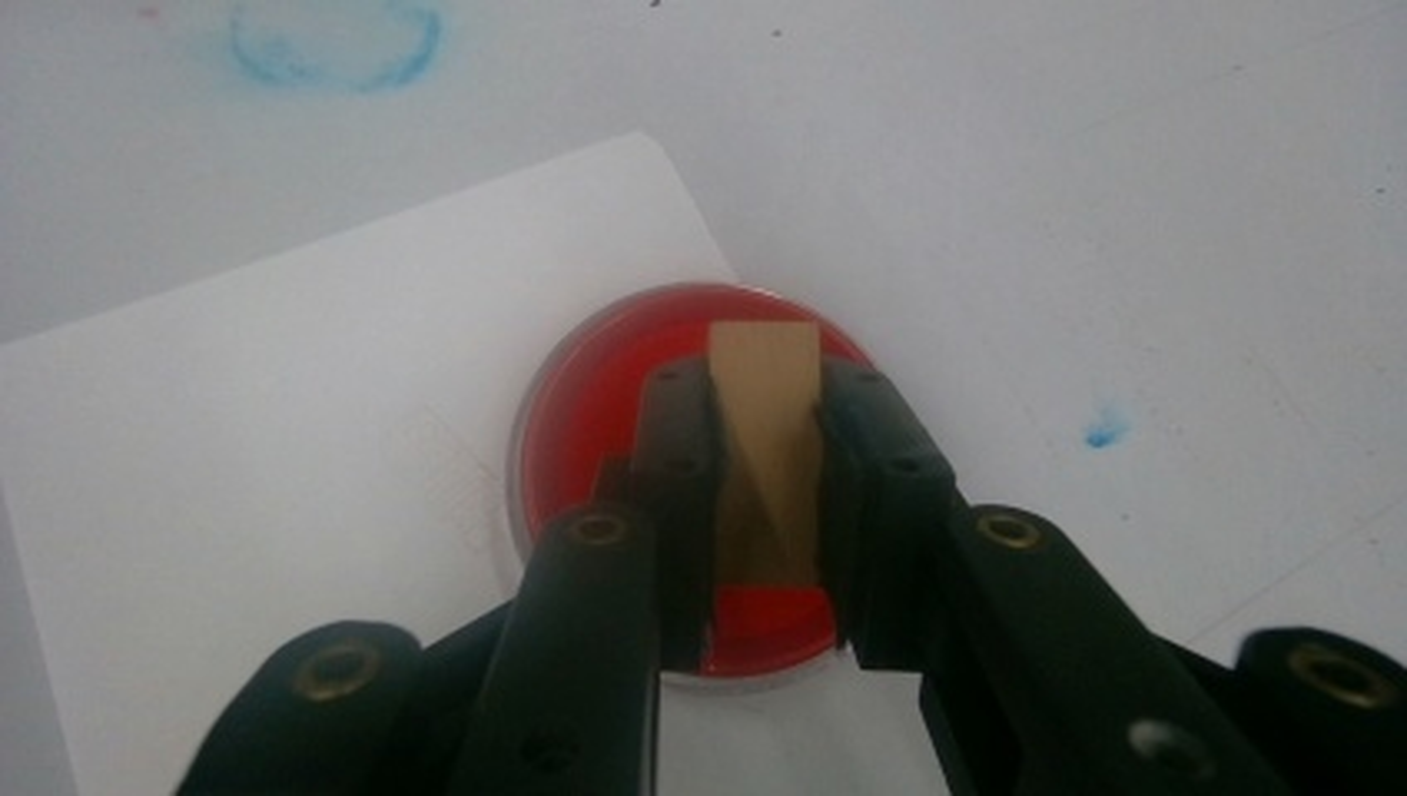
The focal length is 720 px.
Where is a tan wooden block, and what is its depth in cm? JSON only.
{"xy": [764, 412], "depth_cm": 9.7}
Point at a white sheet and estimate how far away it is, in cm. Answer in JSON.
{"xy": [250, 499], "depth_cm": 13.5}
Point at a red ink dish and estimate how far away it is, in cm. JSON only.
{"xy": [572, 406], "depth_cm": 13.7}
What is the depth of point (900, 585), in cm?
7.9
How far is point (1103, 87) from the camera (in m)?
0.204
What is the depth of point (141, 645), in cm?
12.5
